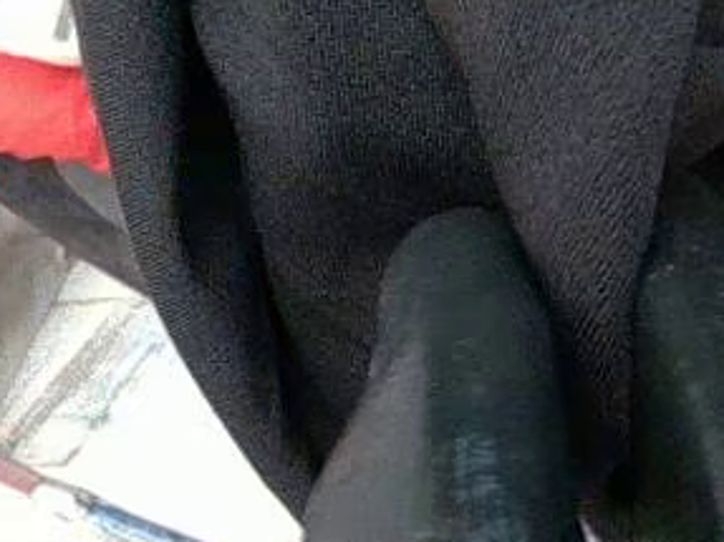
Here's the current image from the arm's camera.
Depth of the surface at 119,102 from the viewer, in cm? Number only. 10.5
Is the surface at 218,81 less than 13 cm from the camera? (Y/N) Y
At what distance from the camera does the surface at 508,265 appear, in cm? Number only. 7.4
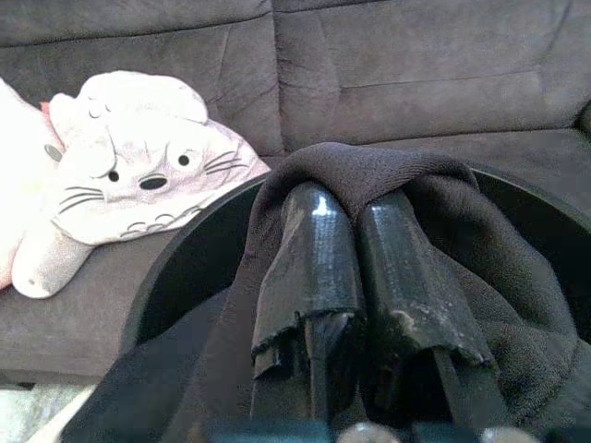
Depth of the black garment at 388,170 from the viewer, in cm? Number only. 8.0
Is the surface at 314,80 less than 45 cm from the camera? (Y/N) N
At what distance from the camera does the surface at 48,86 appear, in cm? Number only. 95.7
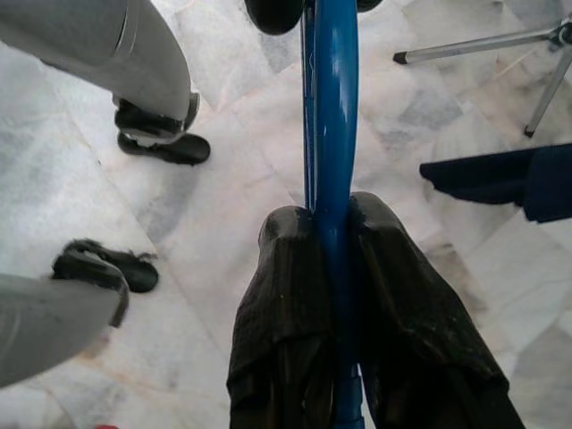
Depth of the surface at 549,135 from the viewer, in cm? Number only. 101.7
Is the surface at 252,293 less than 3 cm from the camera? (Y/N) N
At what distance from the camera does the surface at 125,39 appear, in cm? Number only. 25.4
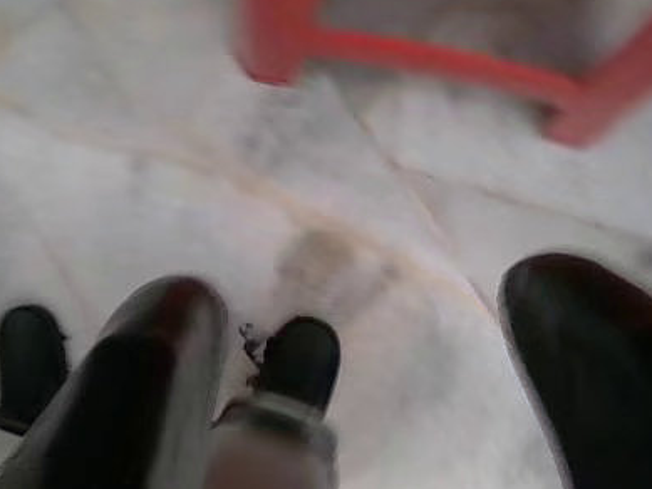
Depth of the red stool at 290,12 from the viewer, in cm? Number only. 46.0
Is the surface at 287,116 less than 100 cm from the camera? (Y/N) Y
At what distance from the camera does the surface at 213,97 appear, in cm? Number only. 64.9
